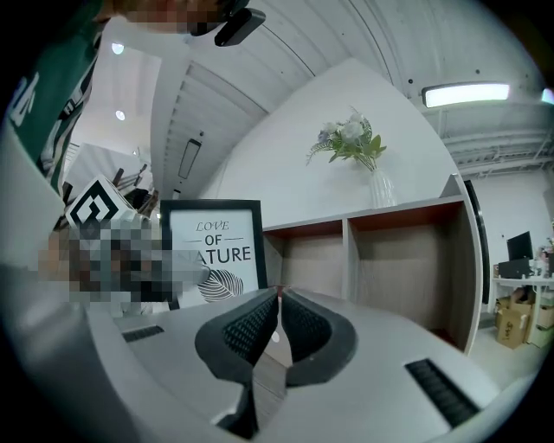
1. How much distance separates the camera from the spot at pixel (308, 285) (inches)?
16.8 in
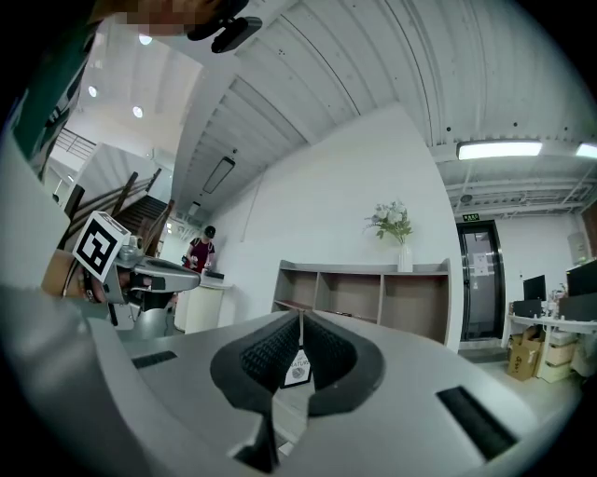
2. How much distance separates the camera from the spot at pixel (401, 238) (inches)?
20.9 in
